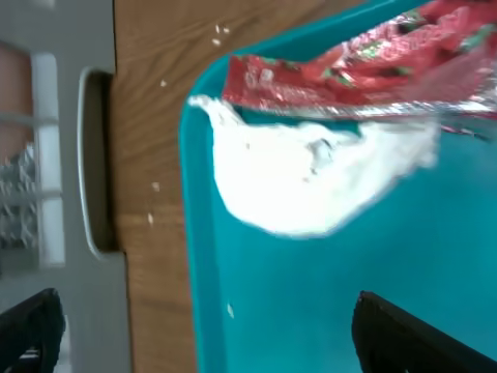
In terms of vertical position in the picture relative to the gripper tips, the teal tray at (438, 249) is further up.
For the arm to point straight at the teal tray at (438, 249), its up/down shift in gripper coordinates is 1.0 inches down.
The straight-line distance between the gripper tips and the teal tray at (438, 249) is 5.2 inches.
